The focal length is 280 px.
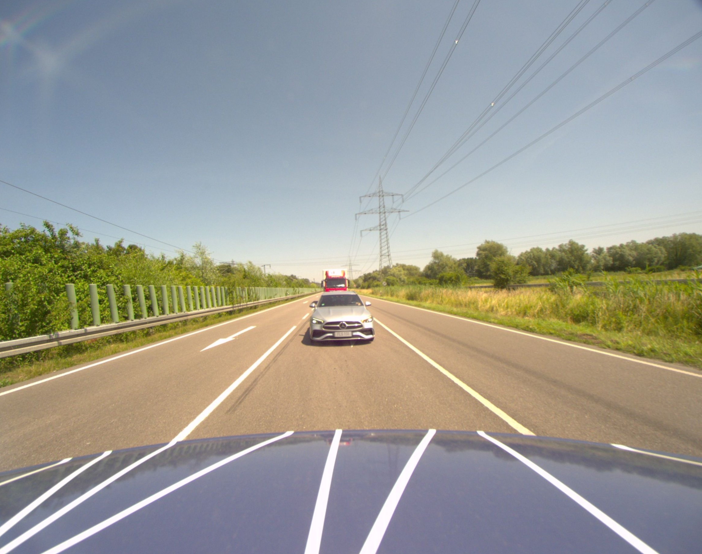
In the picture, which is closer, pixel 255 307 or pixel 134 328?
pixel 134 328

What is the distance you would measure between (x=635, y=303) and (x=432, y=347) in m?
6.74

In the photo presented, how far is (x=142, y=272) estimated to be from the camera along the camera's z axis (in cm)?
1287

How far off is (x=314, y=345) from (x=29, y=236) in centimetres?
1052

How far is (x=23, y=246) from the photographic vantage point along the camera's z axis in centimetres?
893

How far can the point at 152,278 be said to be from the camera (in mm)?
12384

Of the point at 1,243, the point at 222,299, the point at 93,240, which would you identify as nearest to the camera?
the point at 1,243

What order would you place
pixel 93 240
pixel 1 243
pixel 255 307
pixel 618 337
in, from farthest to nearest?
pixel 255 307
pixel 93 240
pixel 1 243
pixel 618 337

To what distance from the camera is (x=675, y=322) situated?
7.33m

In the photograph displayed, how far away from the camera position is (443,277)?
138 feet

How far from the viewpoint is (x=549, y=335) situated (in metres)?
8.24

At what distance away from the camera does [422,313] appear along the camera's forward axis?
655 inches

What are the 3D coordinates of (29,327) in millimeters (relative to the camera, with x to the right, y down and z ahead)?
(-6923, 1074, 5586)

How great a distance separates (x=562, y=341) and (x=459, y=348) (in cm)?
290

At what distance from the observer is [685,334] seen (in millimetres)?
6964

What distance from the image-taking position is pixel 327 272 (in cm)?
2843

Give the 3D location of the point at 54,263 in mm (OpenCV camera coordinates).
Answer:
(-10888, -469, 9682)

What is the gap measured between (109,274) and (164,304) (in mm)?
3448

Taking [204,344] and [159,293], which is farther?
[159,293]

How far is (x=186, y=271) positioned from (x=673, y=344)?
72.1 ft

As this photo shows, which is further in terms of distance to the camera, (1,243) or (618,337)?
(1,243)

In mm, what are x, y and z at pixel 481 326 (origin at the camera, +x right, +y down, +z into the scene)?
(5099, 1954, 10985)

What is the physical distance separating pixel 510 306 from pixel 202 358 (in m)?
13.7
